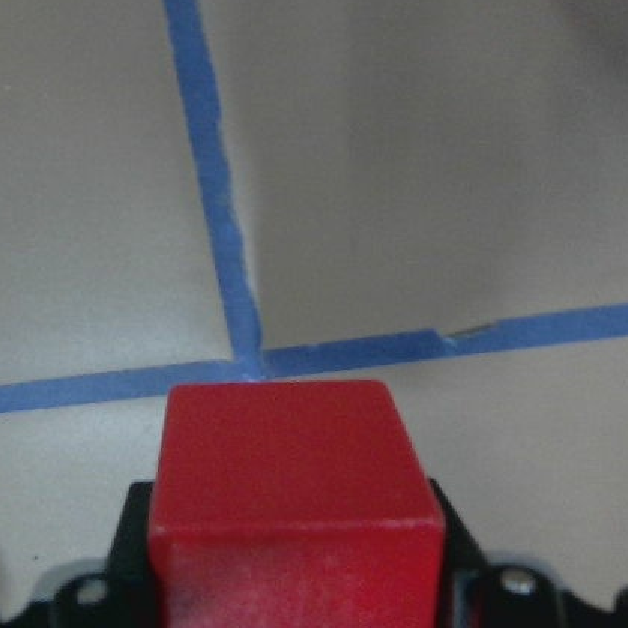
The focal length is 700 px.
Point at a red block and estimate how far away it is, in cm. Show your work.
Position in the image: (295, 511)
Opposite edges: (152, 504), (437, 504)
Apparent size = 437 - 152 = 285 px
True size ~ 5.0 cm
Distance from the camera = focal length * true size / apparent size = 700 * 5.0 / 285 = 12.3 cm
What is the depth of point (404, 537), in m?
0.117
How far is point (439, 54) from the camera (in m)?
0.175
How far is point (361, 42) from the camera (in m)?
0.176
